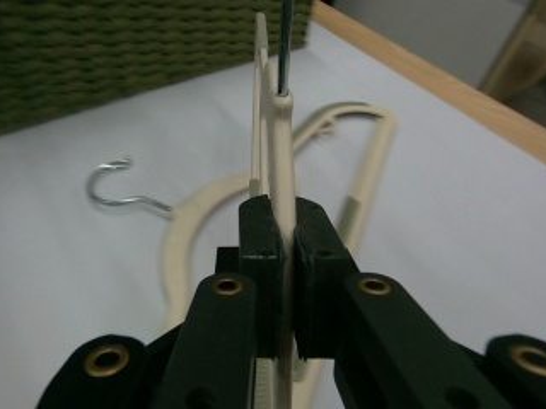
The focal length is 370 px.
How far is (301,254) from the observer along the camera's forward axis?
85 millimetres

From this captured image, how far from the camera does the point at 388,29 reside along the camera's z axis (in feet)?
4.938

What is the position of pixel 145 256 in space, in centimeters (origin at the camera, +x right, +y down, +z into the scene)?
(-8.9, 3.6, 25.1)

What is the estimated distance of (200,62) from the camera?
0.386m

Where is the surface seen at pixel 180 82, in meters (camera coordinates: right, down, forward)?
(-0.100, -0.130, 0.388)

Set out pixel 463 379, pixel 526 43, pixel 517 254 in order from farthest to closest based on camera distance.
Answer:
pixel 526 43, pixel 517 254, pixel 463 379

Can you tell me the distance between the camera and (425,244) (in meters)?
0.286

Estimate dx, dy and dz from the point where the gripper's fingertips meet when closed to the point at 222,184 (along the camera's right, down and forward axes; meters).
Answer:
(-0.041, -0.024, 0.186)

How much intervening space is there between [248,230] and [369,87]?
373 millimetres

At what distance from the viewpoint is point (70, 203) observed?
27.1 cm

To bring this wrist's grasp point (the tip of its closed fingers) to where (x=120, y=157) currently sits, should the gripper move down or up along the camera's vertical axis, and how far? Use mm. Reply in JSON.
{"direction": "up", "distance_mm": 49}

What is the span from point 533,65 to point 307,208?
1.774m

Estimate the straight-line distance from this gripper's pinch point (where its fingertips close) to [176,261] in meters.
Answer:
0.153

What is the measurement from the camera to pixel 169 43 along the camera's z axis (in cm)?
35.1

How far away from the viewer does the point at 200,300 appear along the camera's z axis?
6.8cm

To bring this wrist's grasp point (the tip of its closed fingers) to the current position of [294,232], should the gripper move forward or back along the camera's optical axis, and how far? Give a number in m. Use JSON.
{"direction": "back", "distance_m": 0.018}

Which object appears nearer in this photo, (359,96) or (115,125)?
(115,125)

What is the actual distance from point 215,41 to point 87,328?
0.987 feet

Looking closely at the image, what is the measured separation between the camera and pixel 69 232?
25.5 cm

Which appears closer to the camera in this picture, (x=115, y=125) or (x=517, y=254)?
(x=517, y=254)

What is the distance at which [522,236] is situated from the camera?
0.995 feet

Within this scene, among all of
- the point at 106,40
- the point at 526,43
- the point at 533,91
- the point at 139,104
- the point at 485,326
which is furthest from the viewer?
the point at 533,91

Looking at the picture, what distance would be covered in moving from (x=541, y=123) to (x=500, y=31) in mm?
445

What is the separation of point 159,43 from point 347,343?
13.64 inches

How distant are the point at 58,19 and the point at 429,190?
0.333 meters

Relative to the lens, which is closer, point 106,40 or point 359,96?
point 106,40

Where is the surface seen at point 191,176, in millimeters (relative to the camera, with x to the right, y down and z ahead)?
(-68, -23, 304)
